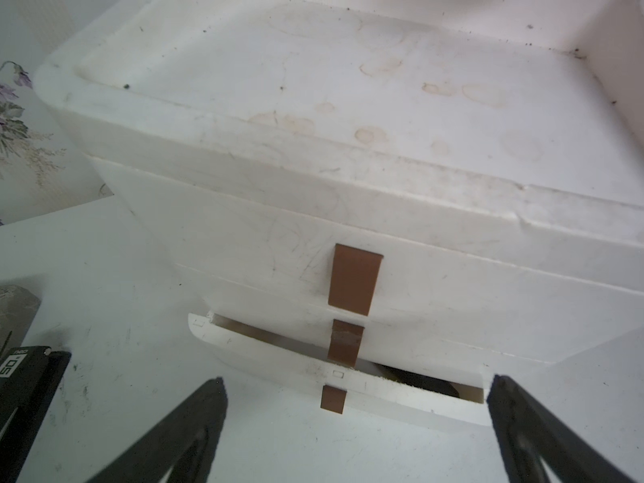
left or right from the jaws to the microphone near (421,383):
right
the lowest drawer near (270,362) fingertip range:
0.146 m
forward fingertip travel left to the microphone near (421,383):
0.083 m
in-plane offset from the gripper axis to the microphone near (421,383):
0.050 m to the right, then 0.108 m down
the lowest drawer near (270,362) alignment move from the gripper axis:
0.071 m to the left, then 0.092 m down
